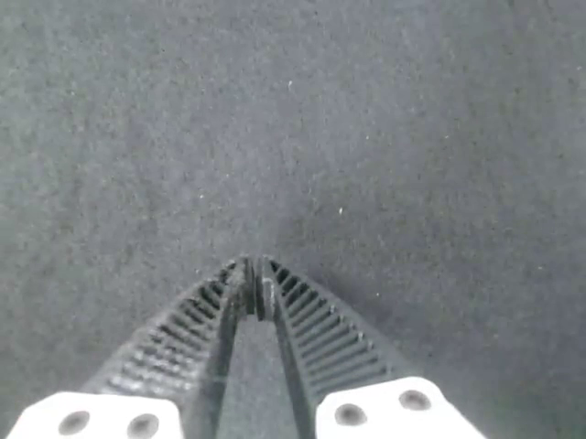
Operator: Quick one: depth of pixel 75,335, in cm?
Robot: 14.0 centimetres.
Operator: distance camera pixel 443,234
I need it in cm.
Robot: 13.9 centimetres.
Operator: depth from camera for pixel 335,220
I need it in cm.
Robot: 14.0 centimetres.
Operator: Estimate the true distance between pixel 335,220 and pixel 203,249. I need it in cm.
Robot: 4.5 centimetres.
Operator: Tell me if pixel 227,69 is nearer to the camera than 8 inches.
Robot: Yes.
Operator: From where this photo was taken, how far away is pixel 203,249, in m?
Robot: 0.140 metres.
